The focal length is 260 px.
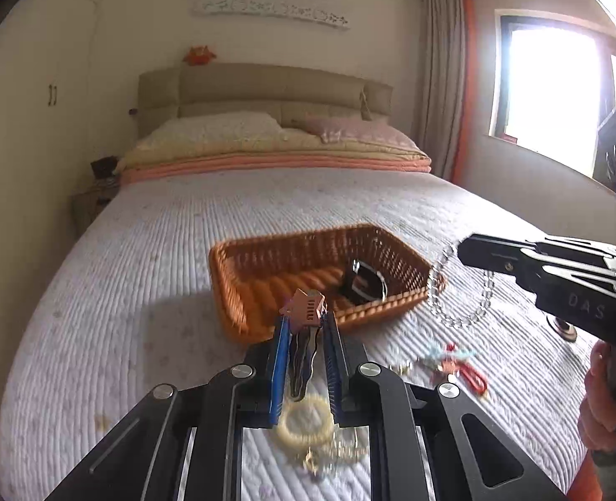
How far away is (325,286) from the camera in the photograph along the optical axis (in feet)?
1.173

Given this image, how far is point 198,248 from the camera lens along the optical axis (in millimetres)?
457

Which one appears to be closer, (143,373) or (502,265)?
(502,265)

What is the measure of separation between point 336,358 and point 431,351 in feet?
0.858

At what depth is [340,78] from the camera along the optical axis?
5.235 feet

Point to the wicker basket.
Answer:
(232,291)

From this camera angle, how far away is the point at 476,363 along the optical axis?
0.260 meters

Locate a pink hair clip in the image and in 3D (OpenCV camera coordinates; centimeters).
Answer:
(305,310), at (-0.1, 2.9, 12.2)

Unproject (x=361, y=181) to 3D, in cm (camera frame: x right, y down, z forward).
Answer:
(22.7, -29.1, 104.3)

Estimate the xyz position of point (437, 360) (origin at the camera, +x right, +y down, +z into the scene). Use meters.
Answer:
(0.160, 0.134, 0.268)

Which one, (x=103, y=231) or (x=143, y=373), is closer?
(x=143, y=373)

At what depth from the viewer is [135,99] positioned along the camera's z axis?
1255 mm

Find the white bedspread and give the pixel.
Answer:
(161, 241)

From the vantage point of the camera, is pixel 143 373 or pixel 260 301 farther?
pixel 260 301

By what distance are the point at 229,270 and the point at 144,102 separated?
1.609 meters

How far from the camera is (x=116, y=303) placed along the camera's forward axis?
11.85 inches

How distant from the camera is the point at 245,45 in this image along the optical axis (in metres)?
1.350

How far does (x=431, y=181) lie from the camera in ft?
4.228

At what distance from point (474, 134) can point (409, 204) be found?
4.895ft

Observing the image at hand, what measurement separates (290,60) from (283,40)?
180mm
